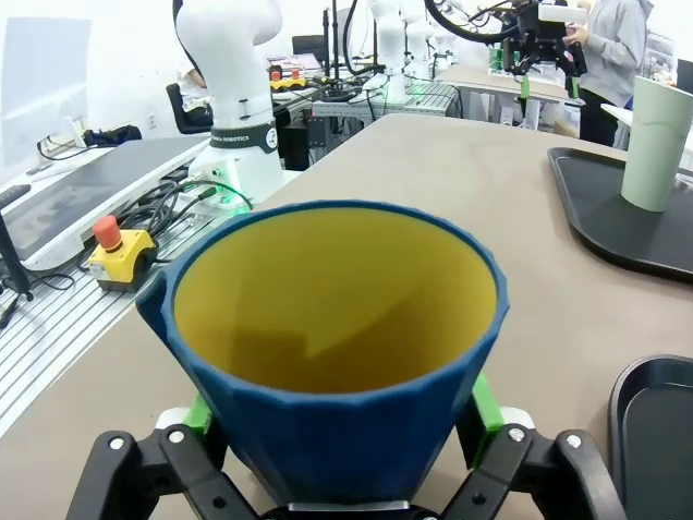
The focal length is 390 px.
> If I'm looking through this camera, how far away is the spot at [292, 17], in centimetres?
368.1
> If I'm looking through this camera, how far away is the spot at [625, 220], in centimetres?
36.2
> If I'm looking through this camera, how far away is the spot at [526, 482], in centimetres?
8.7
